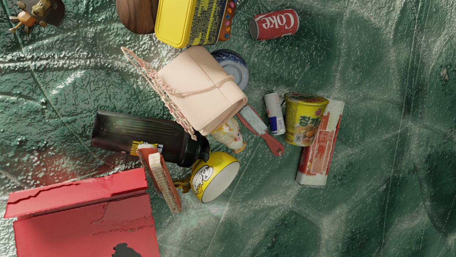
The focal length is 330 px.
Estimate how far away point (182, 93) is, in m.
0.51
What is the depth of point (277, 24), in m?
0.67
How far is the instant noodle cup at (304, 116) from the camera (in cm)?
75.0
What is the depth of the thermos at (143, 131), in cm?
64.7
